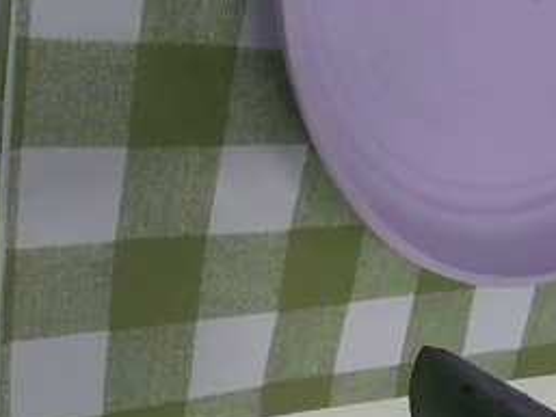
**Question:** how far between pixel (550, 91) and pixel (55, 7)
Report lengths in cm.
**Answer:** ~14.7 centimetres.

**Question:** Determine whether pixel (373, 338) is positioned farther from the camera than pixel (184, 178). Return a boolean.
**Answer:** True

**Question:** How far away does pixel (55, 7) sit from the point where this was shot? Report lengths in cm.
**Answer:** ~17.5 centimetres.

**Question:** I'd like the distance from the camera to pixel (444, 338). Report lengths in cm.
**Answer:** ~27.6 centimetres.

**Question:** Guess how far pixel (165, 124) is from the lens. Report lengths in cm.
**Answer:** ~19.8 centimetres.

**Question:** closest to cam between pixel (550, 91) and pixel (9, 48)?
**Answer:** Pixel (9, 48).

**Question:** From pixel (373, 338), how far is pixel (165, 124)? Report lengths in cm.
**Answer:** ~10.1 centimetres.

